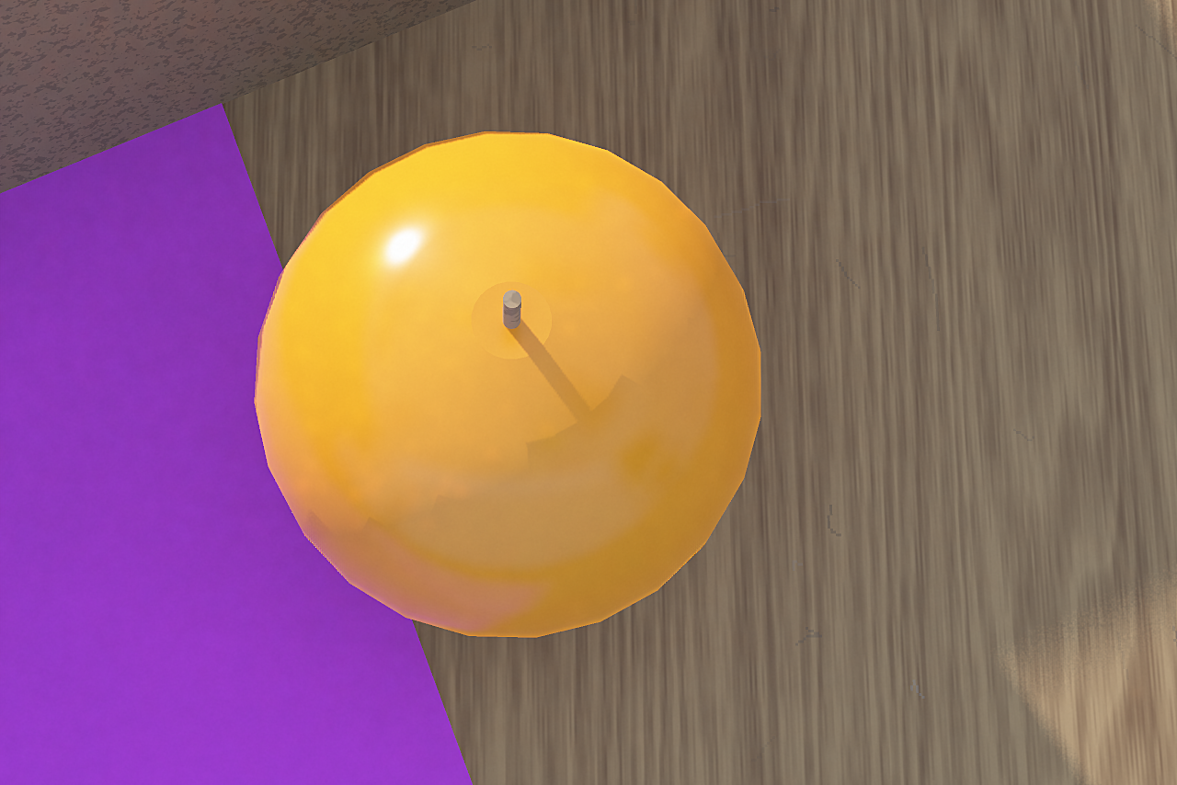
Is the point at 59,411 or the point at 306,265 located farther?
the point at 59,411

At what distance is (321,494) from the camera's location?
0.975 feet

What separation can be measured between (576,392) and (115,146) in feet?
0.402

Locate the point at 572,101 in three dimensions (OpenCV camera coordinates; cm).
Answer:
(-0.3, -5.2, 37.2)

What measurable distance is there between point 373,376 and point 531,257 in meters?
0.028

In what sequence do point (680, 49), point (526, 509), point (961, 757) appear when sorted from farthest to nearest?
point (680, 49) > point (961, 757) > point (526, 509)

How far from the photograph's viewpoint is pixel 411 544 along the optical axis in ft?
0.959

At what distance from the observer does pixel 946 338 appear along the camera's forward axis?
1.196 ft

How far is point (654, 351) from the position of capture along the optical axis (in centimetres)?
29.1

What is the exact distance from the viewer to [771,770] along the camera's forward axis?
34.5cm

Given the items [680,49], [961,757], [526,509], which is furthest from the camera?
[680,49]

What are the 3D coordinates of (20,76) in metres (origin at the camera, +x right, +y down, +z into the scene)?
(-0.090, -0.050, 0.326)

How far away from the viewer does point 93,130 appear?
356 mm

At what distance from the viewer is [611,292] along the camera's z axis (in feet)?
0.951

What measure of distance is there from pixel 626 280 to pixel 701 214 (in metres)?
0.080

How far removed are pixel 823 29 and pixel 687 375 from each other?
0.110 metres

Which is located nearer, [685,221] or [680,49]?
[685,221]

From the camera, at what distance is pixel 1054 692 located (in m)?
0.350

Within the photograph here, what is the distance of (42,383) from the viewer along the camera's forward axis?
355 millimetres

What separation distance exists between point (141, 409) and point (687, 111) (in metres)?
0.110

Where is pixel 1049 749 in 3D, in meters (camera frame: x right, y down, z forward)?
(0.078, 0.060, 0.348)

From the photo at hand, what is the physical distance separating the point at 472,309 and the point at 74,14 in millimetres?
83
